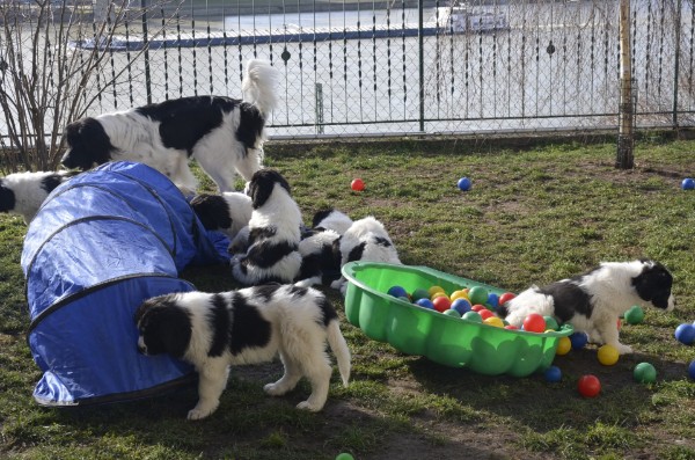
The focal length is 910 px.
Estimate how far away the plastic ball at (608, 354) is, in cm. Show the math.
Opposite edges: (597, 355), (619, 355)
Real size ≈ 13.9 cm
Apparent size = 619 − 597 = 22 px
Depth = focal length × real size / apparent size = 910 × 13.9 / 22 = 575.0 cm
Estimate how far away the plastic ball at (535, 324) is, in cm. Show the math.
Opposite edges: (522, 324), (546, 324)
Real size ≈ 14.1 cm
Apparent size = 546 − 522 = 24 px
Depth = focal length × real size / apparent size = 910 × 14.1 / 24 = 534.6 cm
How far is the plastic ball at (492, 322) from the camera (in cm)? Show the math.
Opposite edges: (483, 320), (504, 325)
Real size ≈ 13.7 cm
Apparent size = √((504 − 483)² + (325 − 320)²) = 22 px
Depth = focal length × real size / apparent size = 910 × 13.7 / 22 = 566.7 cm
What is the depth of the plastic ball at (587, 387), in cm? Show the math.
Opposite edges: (577, 385), (601, 385)
Real size ≈ 13.9 cm
Apparent size = 601 − 577 = 24 px
Depth = focal length × real size / apparent size = 910 × 13.9 / 24 = 527.0 cm
